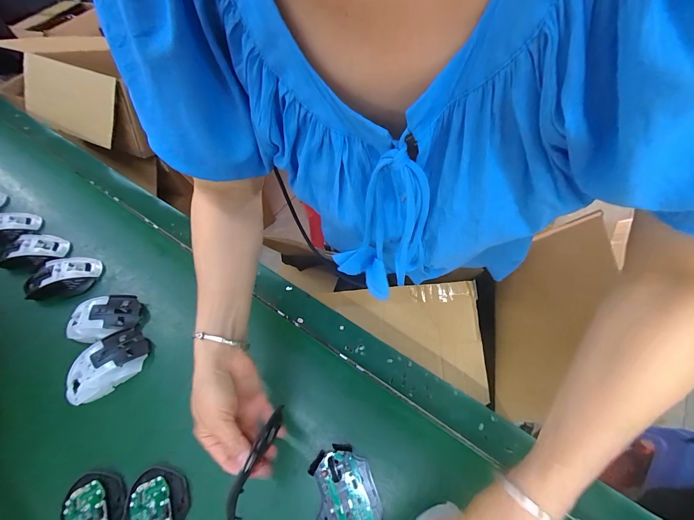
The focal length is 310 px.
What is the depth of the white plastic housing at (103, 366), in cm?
44.3
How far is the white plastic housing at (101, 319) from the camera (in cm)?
48.6
